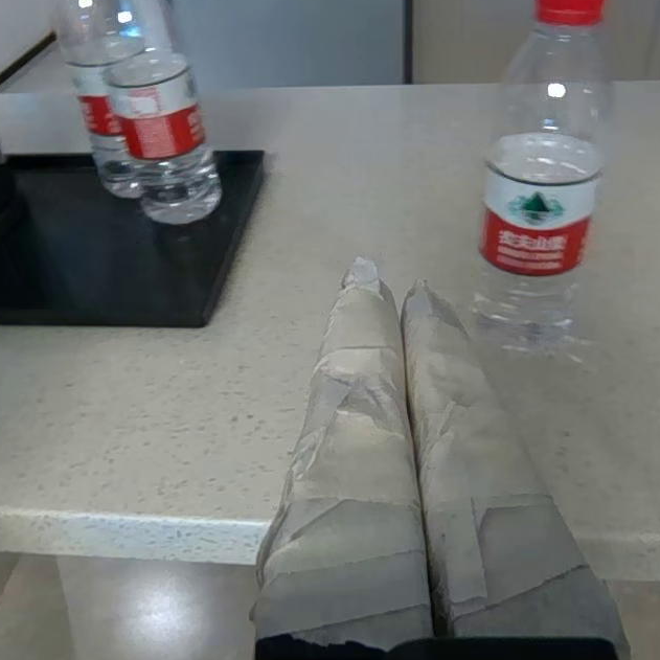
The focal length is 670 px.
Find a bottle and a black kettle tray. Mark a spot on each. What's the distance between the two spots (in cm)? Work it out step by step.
Bottle: pixel (543, 160), depth: about 33.6 cm
Black kettle tray: pixel (88, 267), depth: about 50.7 cm
Gap across the image: about 29.4 cm
Depth gap = 50.7 - 33.6 = 17.1 cm
Distance = sqrt(gap across the image^2 + depth gap^2) = sqrt(29.4^2 + 17.1^2) = 34.0 cm
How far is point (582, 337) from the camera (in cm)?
42.9
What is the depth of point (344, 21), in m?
1.683
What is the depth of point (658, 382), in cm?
39.8
